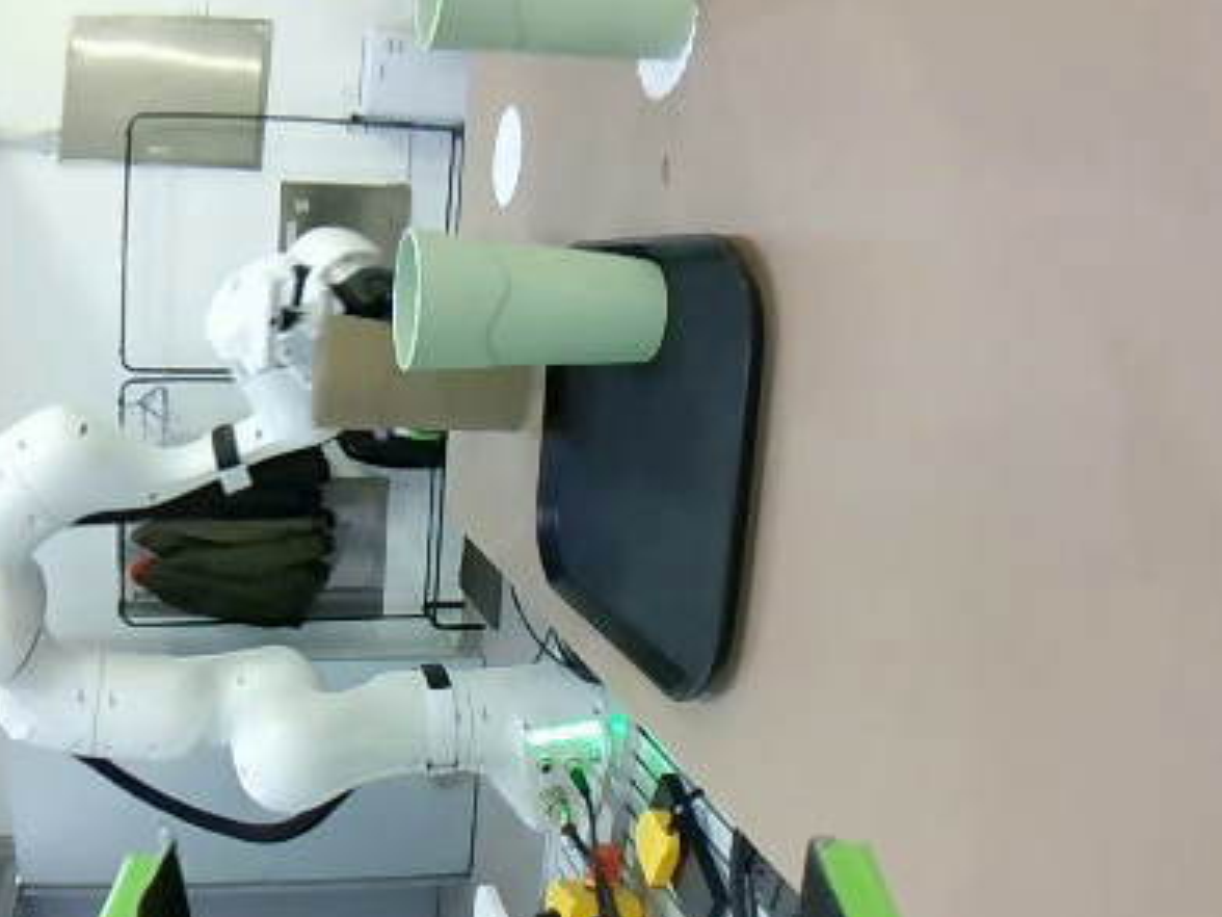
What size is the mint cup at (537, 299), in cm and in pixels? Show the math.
True size ≈ 16.8 cm
Edge pixels: (394, 299), (665, 299)
Size in the image = 665 − 394 = 271 px
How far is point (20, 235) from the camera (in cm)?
400.8
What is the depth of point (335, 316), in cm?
86.8
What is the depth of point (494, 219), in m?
1.081
